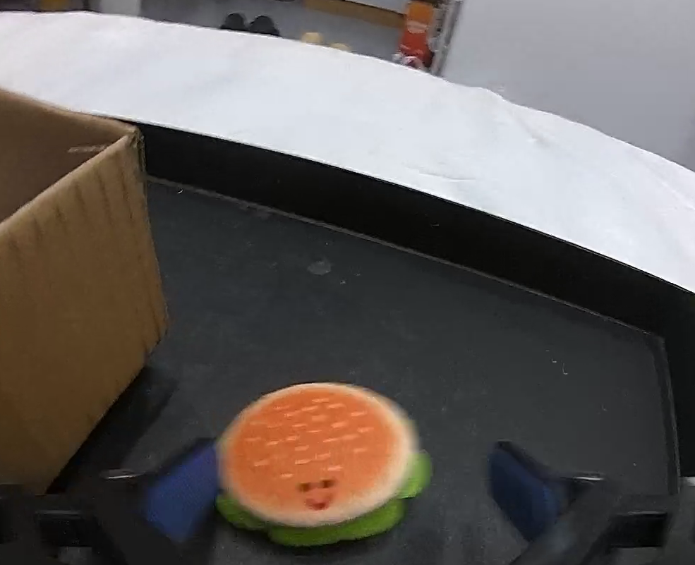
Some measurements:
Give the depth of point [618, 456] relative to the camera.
around 199 millimetres

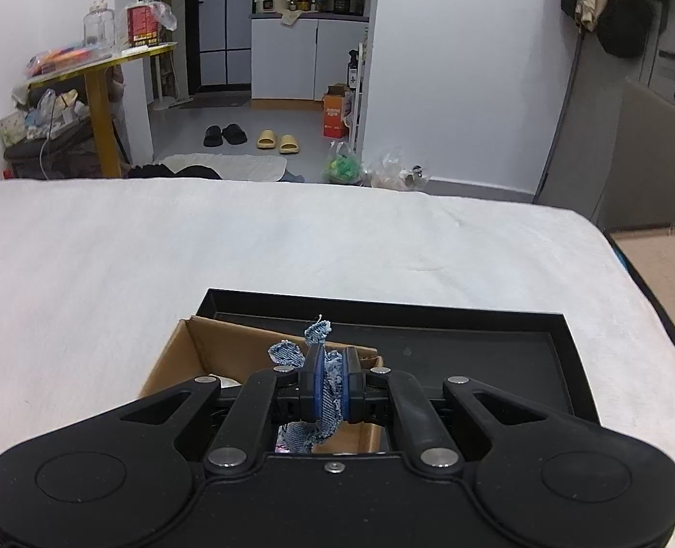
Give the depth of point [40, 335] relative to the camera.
around 338 millimetres

